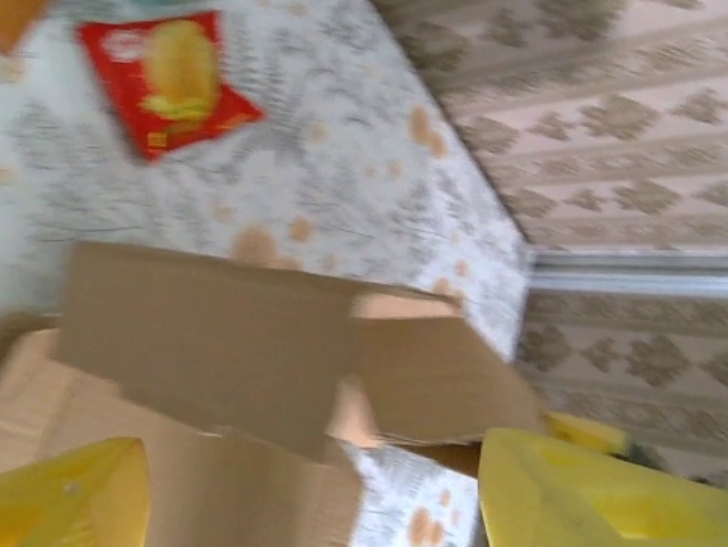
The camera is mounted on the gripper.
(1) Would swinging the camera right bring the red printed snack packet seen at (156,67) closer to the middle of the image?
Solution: no
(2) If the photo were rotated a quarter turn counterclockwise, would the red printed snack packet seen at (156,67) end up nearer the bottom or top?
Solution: bottom
